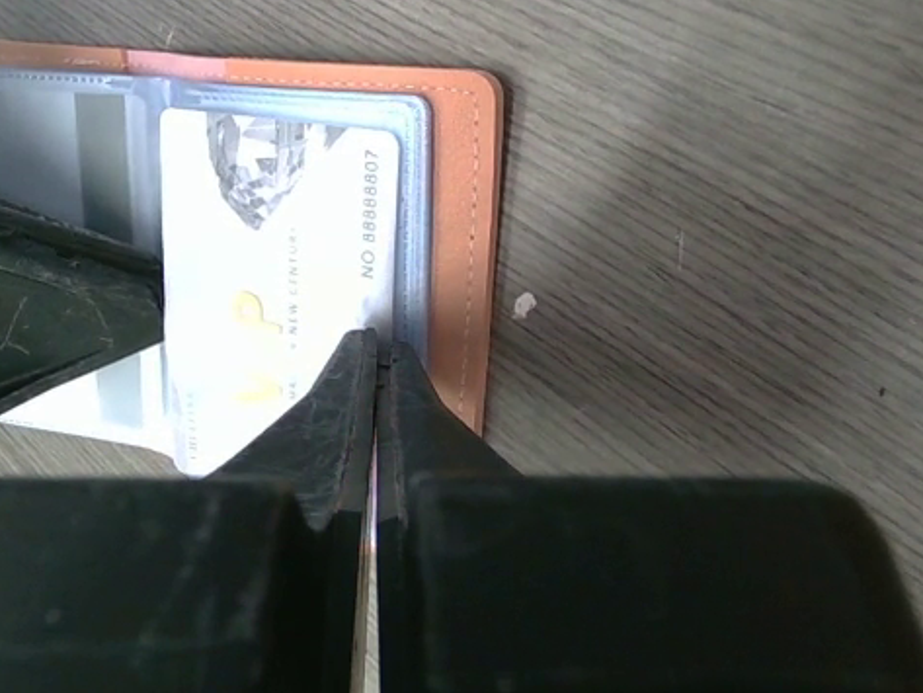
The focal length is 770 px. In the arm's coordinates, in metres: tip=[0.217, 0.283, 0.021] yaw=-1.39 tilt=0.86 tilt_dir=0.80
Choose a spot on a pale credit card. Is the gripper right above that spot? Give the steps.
Pale credit card: pixel (278, 205)
Spot straight below the gripper: (398, 345)
Offset right in the image ~ -0.018 m
Offset up in the image ~ 0.029 m
Image right, in the arm's axes = (cos(yaw), sin(yaw)) = (cos(-1.39), sin(-1.39)) = (0.180, -0.984)
Image up, in the arm's axes = (-sin(yaw), cos(yaw)) = (0.984, 0.180)
Move = offset right * image right + offset up * image up = -0.018 * (0.180, -0.984) + 0.029 * (0.984, 0.180) = (0.025, 0.023) m
Target = tip + move = (0.217, 0.283) + (0.025, 0.023) = (0.242, 0.306) m
Length of the move = sqrt(0.025**2 + 0.023**2) = 0.034 m
Lined up (within 0.02 m)? 0.034 >= 0.02, so no
